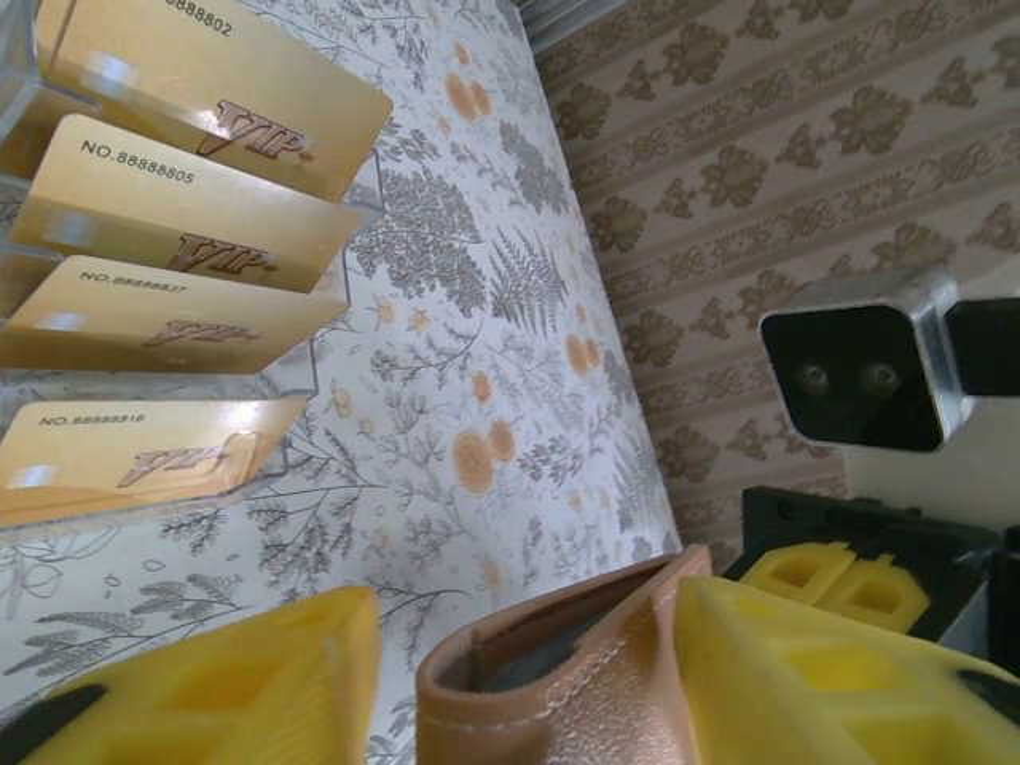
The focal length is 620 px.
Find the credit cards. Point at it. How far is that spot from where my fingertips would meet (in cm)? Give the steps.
Where the fingertips would meet: pixel (527, 610), depth: about 9.4 cm
Credit cards: pixel (176, 239), depth: about 16.0 cm
Ahead = object depth - fingertip depth = 16.0 - 9.4 = 6.6 cm
Right of the fingertips: about -9.0 cm
Down from the fingertips: about -7.2 cm
Total distance = sqrt(ahead^2 + right^2 + down^2) = sqrt(6.6^2 + (-9.0)^2 + (-7.2)^2) = 13.3 cm
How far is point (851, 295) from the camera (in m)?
0.149
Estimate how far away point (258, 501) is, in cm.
24.5
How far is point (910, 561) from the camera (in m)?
0.141
